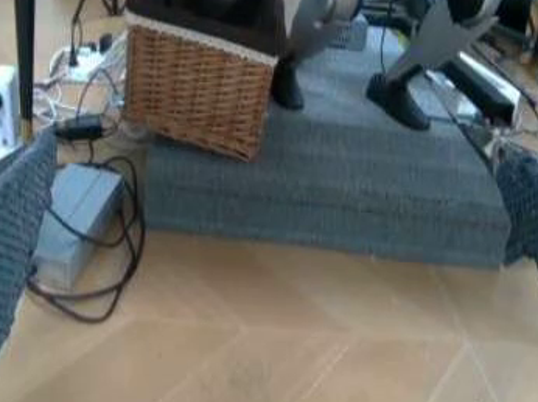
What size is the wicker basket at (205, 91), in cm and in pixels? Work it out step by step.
Physical size ≈ 28.5 cm
Opposite edges: (127, 69), (265, 109)
Size in pixels = √((265 - 127)² + (109 - 69)²) = 144 px
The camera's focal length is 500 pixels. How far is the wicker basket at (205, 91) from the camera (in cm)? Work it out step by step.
Distance = focal length · physical size / size in pixels = 500 · 28.5 / 144 = 99.0 cm
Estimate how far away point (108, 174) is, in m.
1.10
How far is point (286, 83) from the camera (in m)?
1.31
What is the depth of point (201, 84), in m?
1.01
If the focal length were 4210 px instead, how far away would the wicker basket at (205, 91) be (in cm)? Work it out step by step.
Distance = focal length · physical size / size in pixels = 4210 · 28.5 / 144 = 833.2 cm
